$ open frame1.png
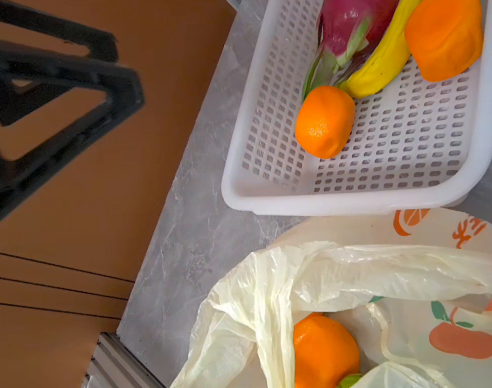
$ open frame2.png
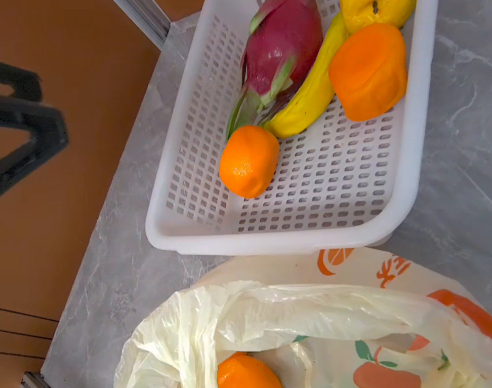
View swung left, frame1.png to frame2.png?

no

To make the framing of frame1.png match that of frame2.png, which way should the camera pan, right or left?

right

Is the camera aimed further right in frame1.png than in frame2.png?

no

